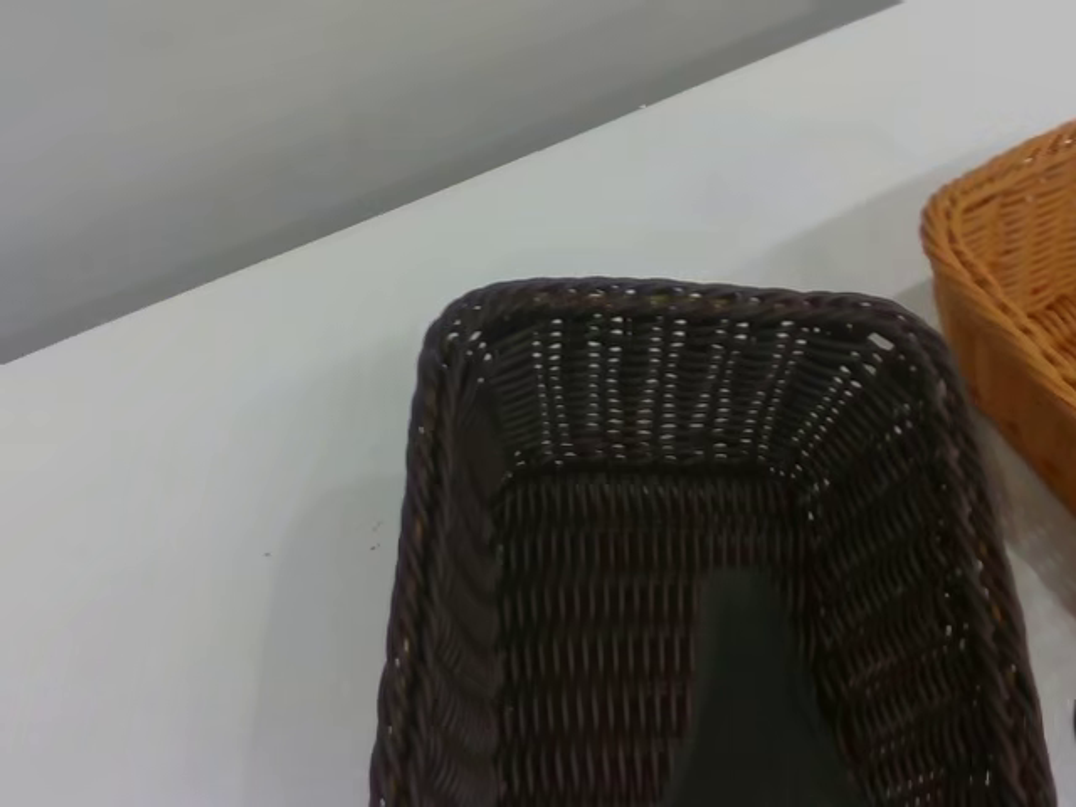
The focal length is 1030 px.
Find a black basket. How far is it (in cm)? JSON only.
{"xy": [675, 555], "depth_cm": 44.5}
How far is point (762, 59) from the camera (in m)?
0.655
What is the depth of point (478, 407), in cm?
41.2
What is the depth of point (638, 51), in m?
0.661
